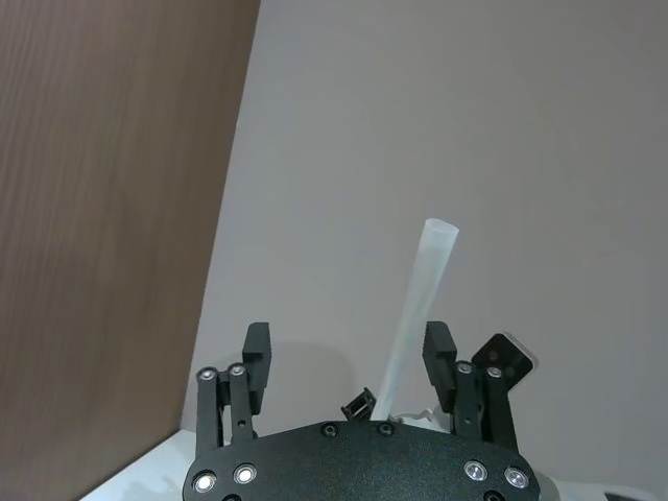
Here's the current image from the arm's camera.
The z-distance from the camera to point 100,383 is 595 mm.
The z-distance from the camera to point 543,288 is 761 mm.
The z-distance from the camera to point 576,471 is 755 mm.
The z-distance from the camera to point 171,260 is 723 mm.
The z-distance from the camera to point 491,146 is 776 mm.
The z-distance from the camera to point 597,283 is 746 mm.
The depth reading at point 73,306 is 519 mm.
